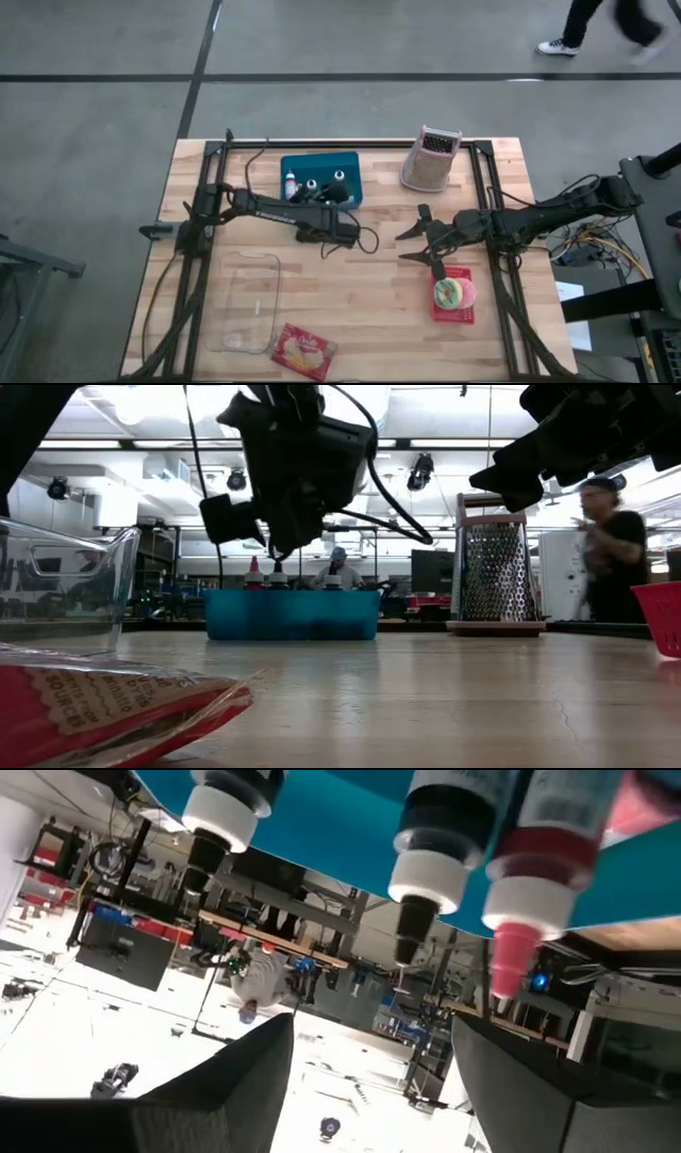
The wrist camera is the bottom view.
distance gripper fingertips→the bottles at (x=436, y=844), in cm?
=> around 6.5 cm
